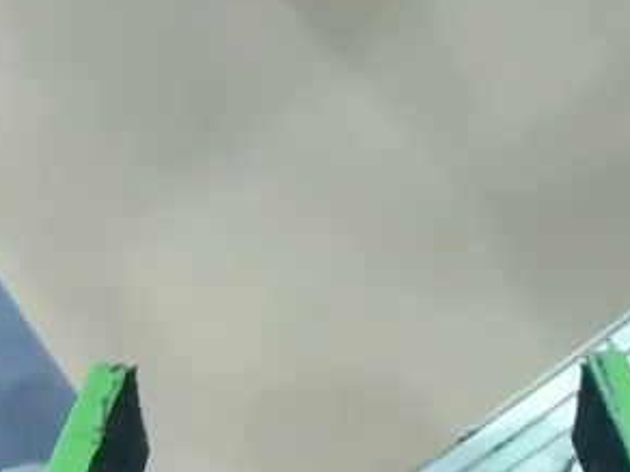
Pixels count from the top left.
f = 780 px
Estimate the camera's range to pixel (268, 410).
Approximately 25.8 inches.
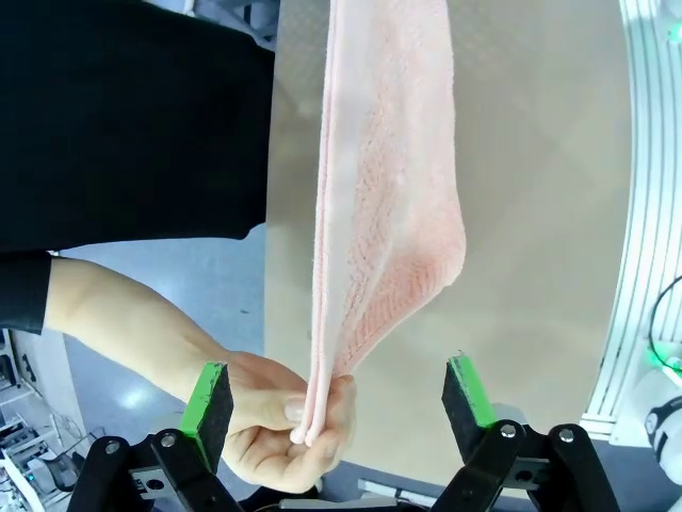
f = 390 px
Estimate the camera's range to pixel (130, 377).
Approximately 92.2 inches.
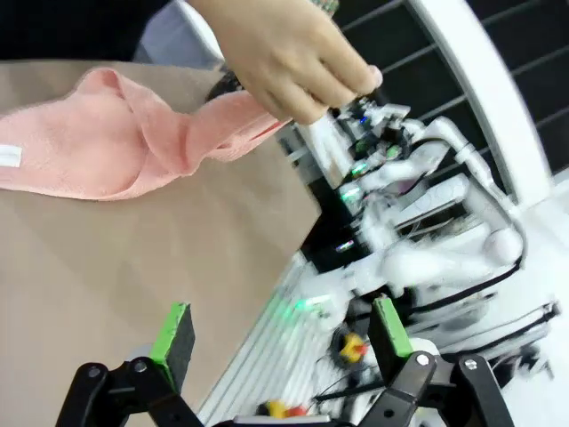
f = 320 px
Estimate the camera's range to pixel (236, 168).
Approximately 31.4 inches.
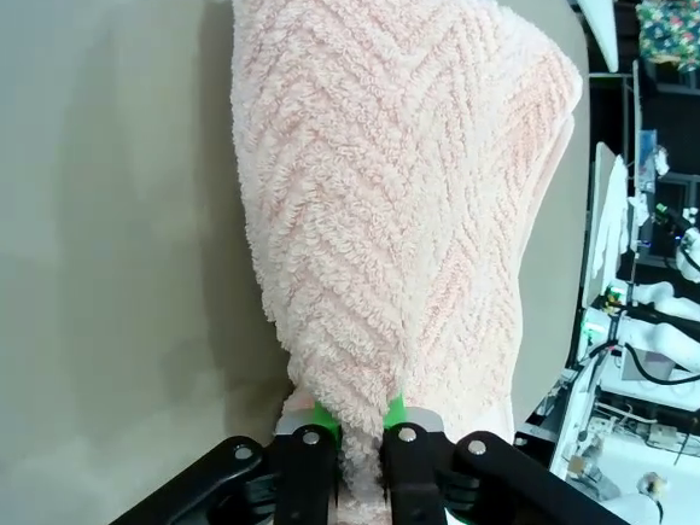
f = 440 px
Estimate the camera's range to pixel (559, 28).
Approximately 18.4 inches.
